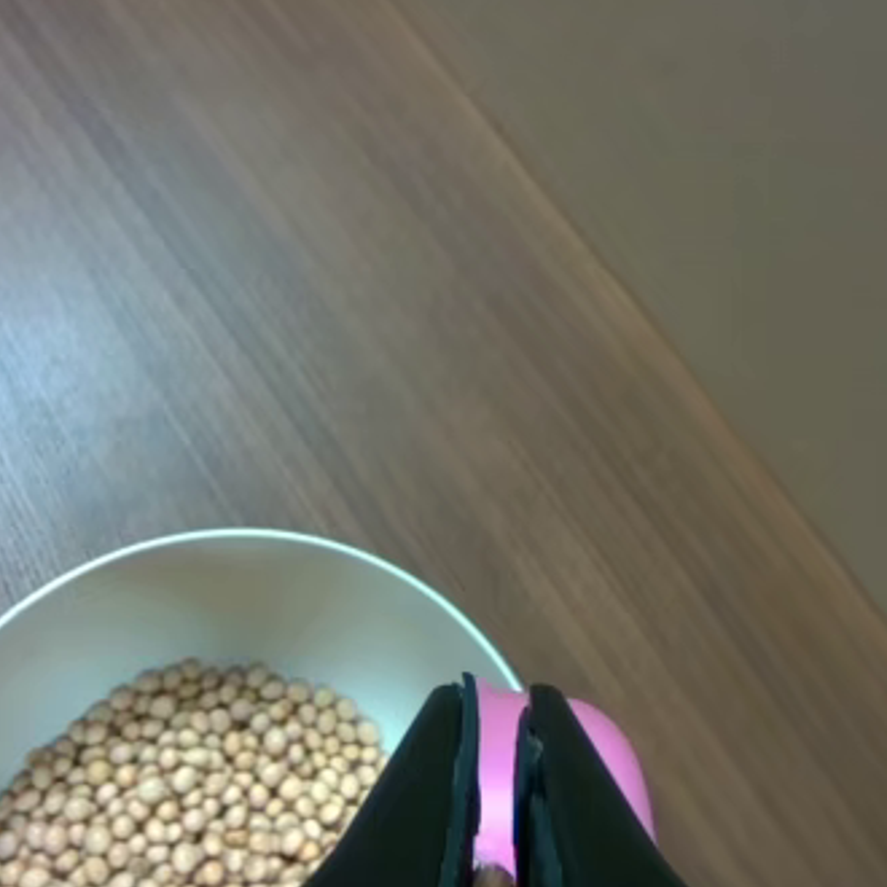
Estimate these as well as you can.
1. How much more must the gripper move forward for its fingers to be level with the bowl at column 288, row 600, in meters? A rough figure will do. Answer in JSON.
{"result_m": 0.15}
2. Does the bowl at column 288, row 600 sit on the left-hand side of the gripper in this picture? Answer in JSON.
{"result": true}
